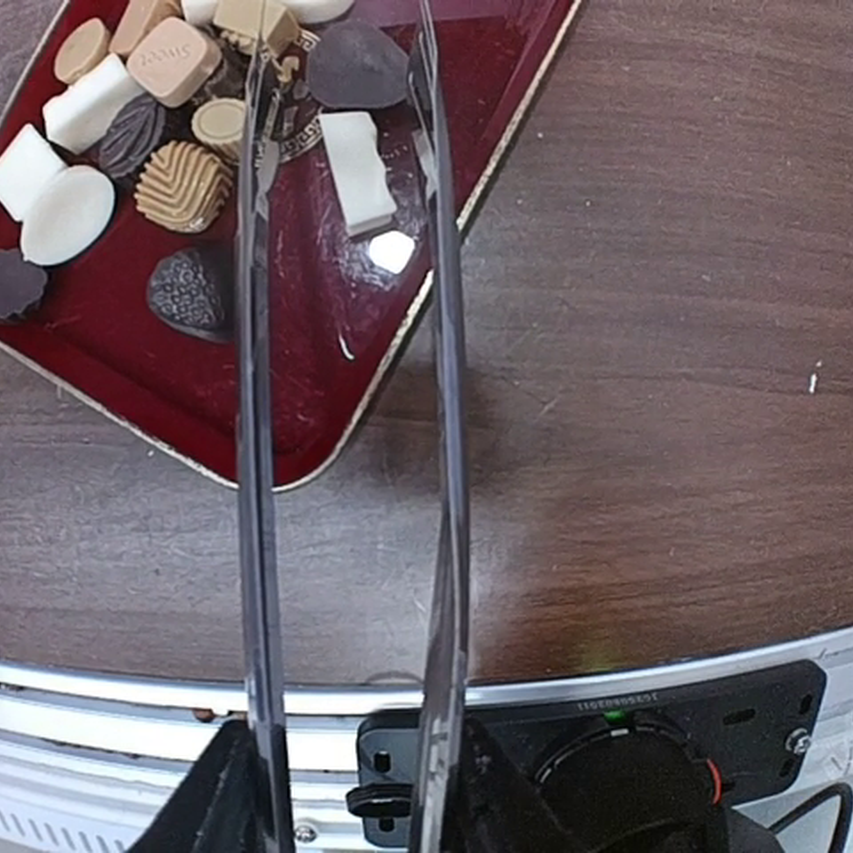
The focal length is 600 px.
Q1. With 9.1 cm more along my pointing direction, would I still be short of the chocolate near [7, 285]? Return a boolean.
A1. True

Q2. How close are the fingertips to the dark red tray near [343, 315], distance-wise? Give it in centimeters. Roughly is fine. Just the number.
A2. 13

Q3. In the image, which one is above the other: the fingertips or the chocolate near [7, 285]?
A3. The chocolate near [7, 285]

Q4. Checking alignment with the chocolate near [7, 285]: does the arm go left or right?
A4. left

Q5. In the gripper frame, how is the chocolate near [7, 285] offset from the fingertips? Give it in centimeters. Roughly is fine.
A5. 12 to the left; 6 up; 12 forward

